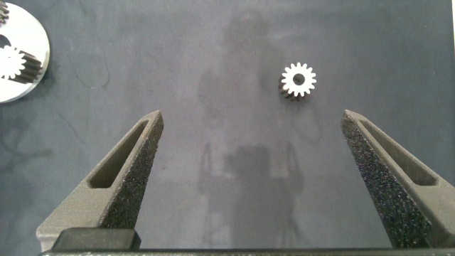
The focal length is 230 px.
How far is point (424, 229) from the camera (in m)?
0.070
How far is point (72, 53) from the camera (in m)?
0.316
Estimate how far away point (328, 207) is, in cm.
29.1
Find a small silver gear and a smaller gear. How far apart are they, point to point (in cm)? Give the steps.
Small silver gear: pixel (297, 81), depth ≈ 29.0 cm
Smaller gear: pixel (19, 64), depth ≈ 28.1 cm
Difference across the image ≈ 34.3 cm
Depth difference = 29.0 − 28.1 = 0.9 cm
Total distance = √(difference across the image² + depth difference²) = √(34.3² + 0.9²) = 34.3 cm
